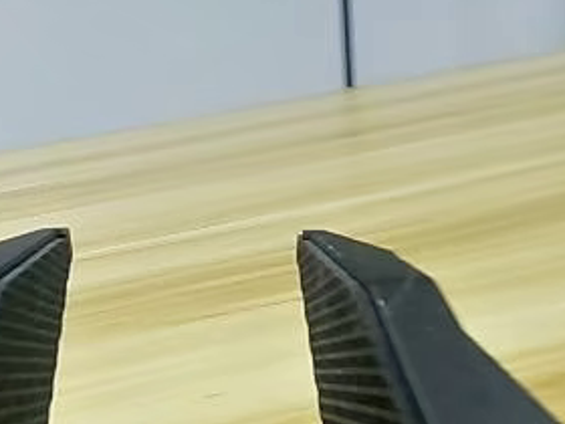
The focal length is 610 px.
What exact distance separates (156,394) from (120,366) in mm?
33

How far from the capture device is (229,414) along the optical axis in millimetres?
245

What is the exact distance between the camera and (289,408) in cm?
24.6

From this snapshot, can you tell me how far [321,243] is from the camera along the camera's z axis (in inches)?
3.66

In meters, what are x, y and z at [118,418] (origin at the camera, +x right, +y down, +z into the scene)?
(-0.068, 0.086, 0.246)

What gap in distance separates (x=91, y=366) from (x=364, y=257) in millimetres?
235

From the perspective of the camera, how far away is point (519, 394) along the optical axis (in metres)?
0.064

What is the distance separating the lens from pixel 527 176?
0.479 meters

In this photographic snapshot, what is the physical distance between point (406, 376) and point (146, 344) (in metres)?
0.254

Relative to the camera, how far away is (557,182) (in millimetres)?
462

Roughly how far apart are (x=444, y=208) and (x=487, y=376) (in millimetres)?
383

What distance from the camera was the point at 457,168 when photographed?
1.715ft

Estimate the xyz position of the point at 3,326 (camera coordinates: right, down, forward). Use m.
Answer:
(-0.033, 0.014, 0.069)

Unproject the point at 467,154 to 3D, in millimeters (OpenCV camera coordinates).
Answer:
(159, -50, 560)

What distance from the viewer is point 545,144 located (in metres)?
0.558

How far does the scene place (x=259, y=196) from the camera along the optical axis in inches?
20.19
